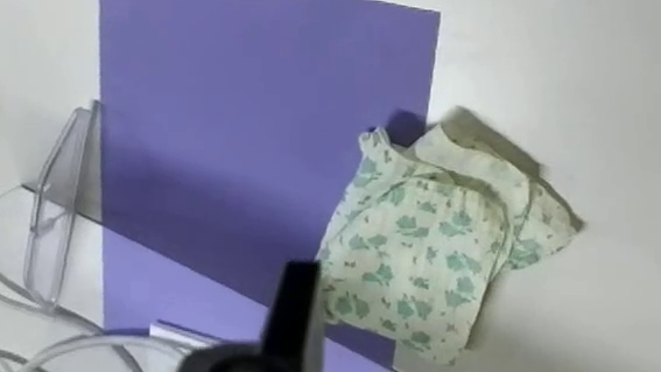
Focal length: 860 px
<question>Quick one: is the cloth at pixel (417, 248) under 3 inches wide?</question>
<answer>no</answer>
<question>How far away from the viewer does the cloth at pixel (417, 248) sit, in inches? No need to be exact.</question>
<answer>The cloth at pixel (417, 248) has a depth from the camera of 24 inches.</answer>
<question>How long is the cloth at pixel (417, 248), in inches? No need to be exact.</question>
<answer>Along its longest axis, the cloth at pixel (417, 248) measures 8 inches.</answer>
